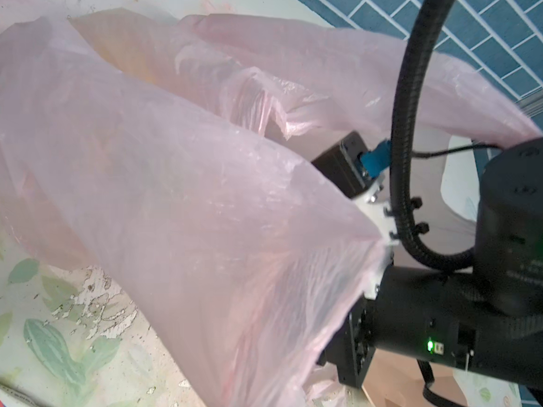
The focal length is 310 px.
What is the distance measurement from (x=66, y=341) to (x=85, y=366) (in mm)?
25

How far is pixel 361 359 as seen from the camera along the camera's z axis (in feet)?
0.686

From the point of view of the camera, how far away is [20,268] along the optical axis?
221mm

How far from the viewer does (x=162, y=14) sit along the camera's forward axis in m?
0.415

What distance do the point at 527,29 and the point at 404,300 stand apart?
74.9cm

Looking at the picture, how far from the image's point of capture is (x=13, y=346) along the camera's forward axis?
0.199m

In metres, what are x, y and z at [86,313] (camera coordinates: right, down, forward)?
(-0.160, 0.088, 0.238)

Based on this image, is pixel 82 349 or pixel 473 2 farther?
pixel 473 2

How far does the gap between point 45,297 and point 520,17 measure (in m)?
0.882

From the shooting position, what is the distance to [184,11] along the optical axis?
0.441 meters

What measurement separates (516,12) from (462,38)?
0.249 ft

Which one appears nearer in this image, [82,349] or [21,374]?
[21,374]

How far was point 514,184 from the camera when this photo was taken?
0.524ft

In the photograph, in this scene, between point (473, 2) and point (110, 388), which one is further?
point (473, 2)

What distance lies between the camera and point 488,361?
0.181m

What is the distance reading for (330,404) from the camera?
36.5 centimetres

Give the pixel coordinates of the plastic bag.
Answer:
(168, 202)

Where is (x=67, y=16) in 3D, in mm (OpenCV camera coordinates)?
(-217, -183, 330)
